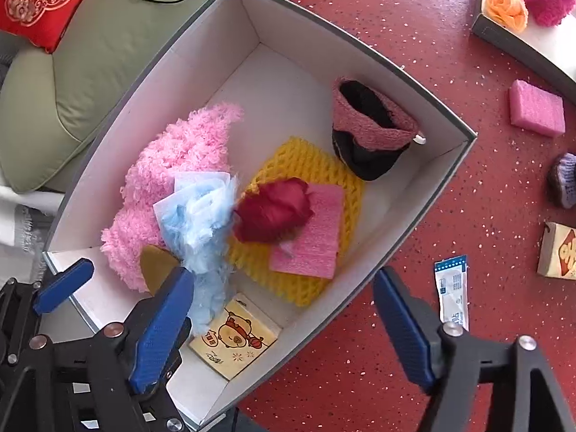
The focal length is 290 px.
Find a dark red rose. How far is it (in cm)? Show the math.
Position in the image: (272, 209)
Opposite edges: (236, 215), (311, 208)
Apparent size = √((311 - 236)² + (215 - 208)²) = 75 px
True size ≈ 5.1 cm
Distance = focal length · true size / apparent size = 290 · 5.1 / 75 = 19.7 cm
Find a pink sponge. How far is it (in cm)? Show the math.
Position in the image: (317, 238)
Opposite edges: (301, 275), (315, 183)
Apparent size = √((315 - 301)² + (275 - 183)²) = 93 px
True size ≈ 6.8 cm
Distance = focal length · true size / apparent size = 290 · 6.8 / 93 = 21.2 cm
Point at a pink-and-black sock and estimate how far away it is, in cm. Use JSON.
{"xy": [369, 129], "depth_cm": 18.0}
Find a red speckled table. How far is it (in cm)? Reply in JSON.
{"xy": [430, 17], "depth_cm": 23.5}
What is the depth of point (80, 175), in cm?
18.6
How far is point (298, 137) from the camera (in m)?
0.227
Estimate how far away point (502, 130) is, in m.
0.217
